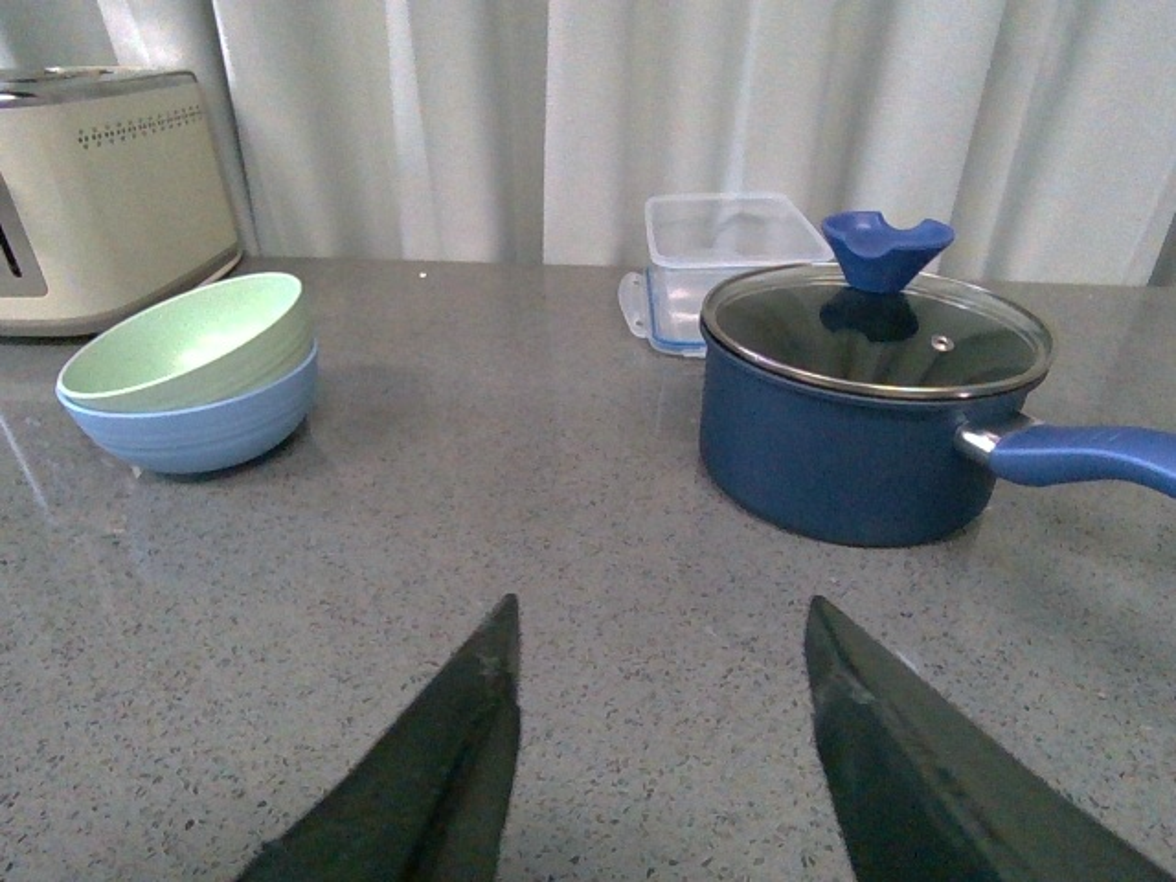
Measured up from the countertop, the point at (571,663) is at 0 centimetres.
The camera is 22 centimetres above the countertop.
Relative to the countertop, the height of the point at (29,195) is 11 centimetres.
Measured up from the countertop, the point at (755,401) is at 7 centimetres.
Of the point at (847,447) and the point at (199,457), the point at (199,457) is lower.
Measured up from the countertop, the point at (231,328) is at 5 centimetres.
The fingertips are 15 centimetres off the countertop.
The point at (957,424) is 7 centimetres above the countertop.
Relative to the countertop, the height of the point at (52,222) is 9 centimetres.
